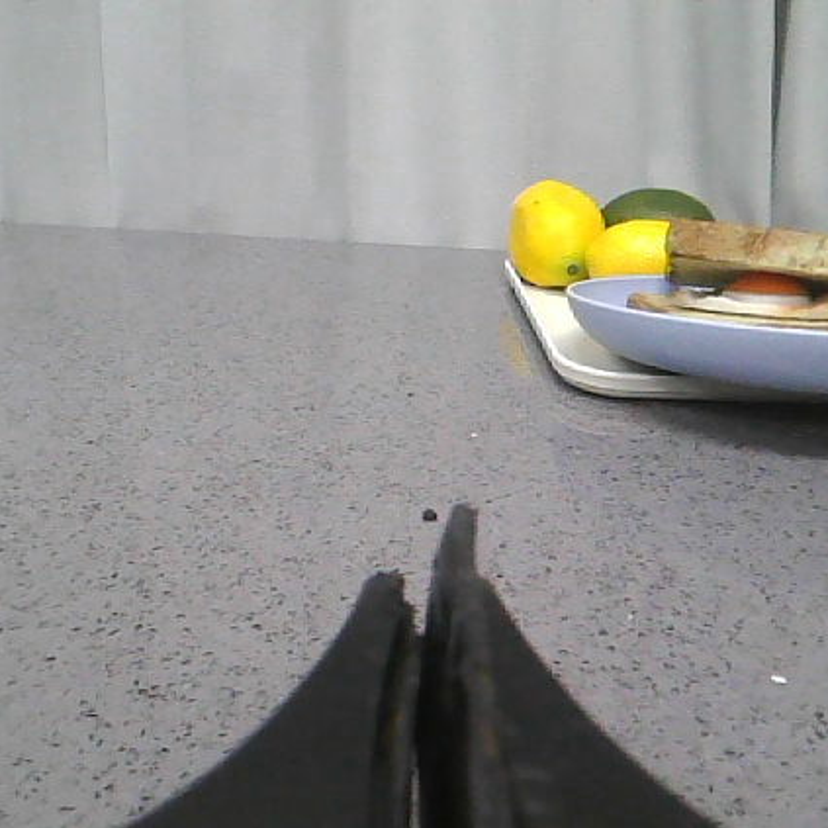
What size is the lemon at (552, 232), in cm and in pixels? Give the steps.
Actual span ≈ 6.9 cm
Opposite edges: (534, 282), (569, 186)
Span in the image = √((569 − 534)² + (282 − 186)²) = 102 px
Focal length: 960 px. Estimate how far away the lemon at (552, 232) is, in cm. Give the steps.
Distance = focal length × actual span / span in the image = 960 × 6.9 / 102 = 64.9 cm
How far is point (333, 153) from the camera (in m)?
0.746
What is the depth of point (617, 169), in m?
0.761
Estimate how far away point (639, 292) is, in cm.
56.1
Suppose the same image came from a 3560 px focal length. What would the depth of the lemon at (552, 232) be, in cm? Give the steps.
Distance = focal length × actual span / span in the image = 3560 × 6.9 / 102 = 240.8 cm
